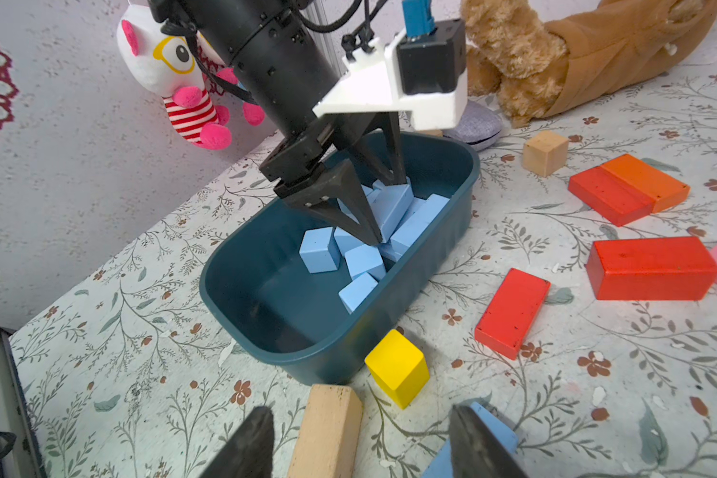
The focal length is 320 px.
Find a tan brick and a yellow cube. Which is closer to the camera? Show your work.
Tan brick: pixel (324, 449), depth ≈ 18.7 cm
Yellow cube: pixel (396, 367), depth ≈ 20.7 cm
Depths: 18.7 < 20.7
Closer: tan brick
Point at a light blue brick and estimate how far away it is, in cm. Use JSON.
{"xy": [391, 205], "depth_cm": 28.2}
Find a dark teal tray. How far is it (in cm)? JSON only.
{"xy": [255, 304], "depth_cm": 31.1}
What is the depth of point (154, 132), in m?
0.539
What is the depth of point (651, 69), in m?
0.362
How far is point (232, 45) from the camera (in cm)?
19.6
